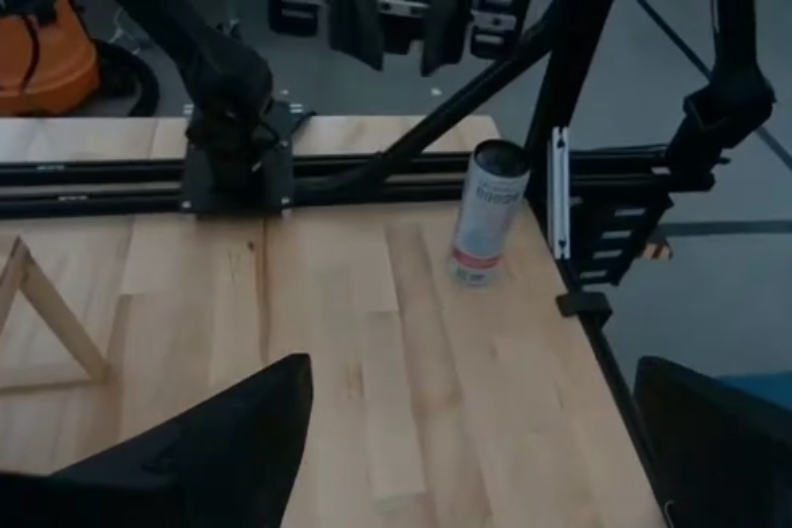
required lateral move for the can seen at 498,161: Right
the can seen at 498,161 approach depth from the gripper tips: 40.0 centimeters
